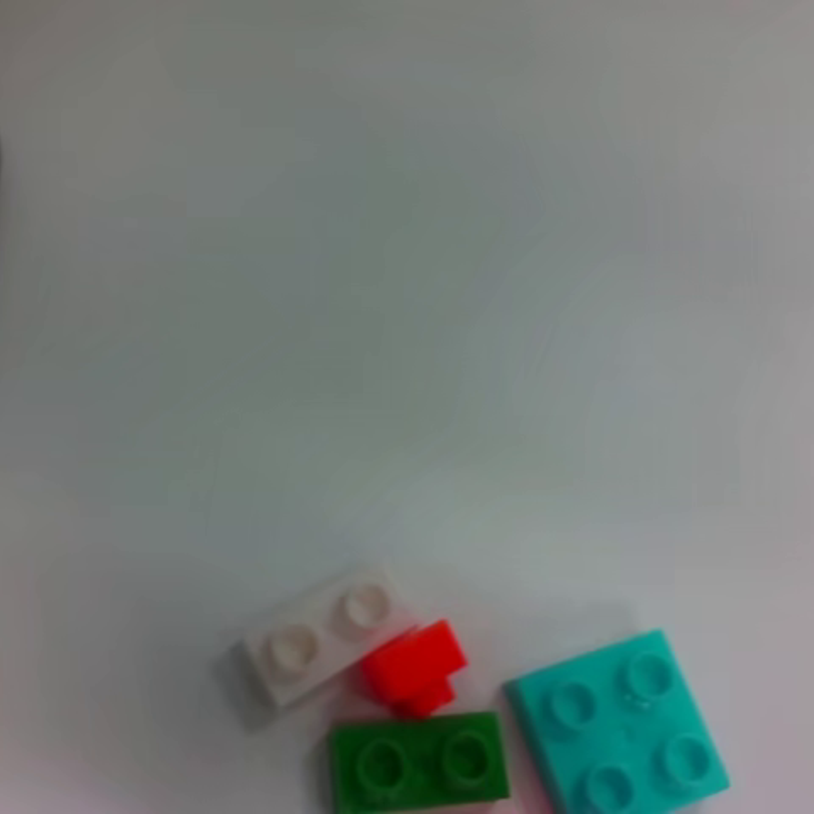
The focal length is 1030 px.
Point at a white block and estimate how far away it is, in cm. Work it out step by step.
Pixel: (319, 635)
Edges: (259, 672), (396, 588)
Size in the image = sqrt((396 - 259)^2 + (672 - 588)^2) = 161 px
True size: about 3.0 cm
Distance = focal length * true size / size in the image = 1030 * 3.0 / 161 = 19.2 cm
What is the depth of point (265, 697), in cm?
19.5
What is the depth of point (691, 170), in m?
0.243
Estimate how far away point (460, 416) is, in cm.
21.8
